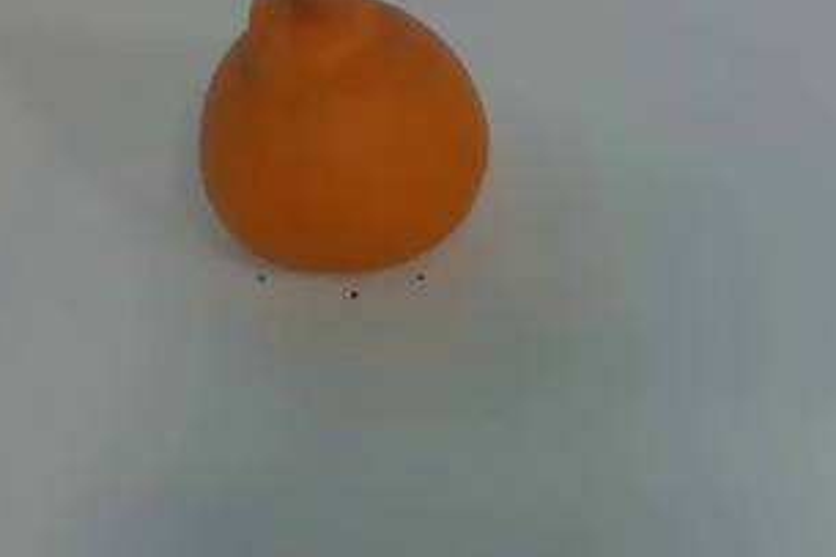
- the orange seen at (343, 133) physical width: 0.082 m
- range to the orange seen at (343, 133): 0.455 m
